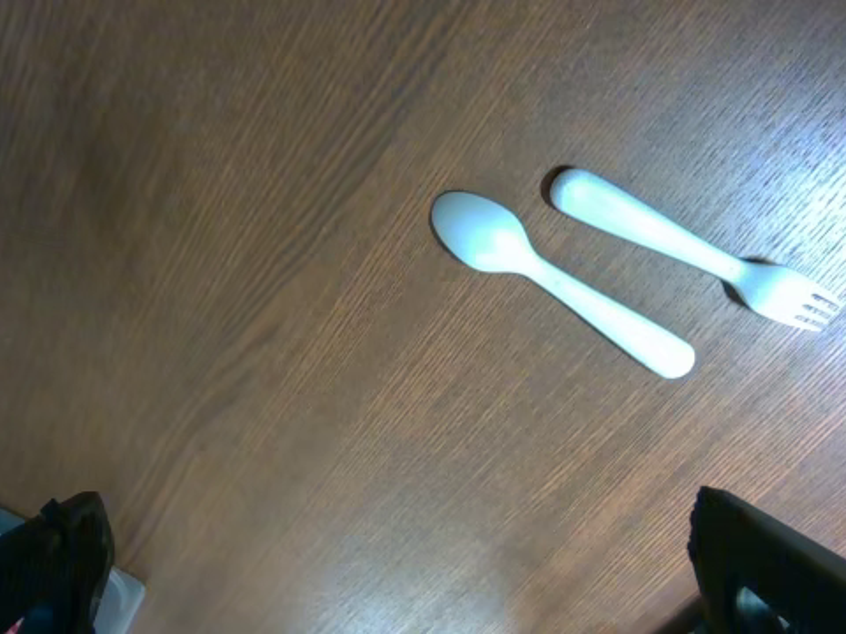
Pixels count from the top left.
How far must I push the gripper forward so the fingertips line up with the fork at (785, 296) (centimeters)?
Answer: 18.6
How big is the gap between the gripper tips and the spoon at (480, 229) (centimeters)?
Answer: 20.8
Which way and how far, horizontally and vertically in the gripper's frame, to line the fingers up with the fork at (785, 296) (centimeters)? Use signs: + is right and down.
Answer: 19.4, 3.6
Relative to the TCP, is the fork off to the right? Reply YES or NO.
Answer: YES.
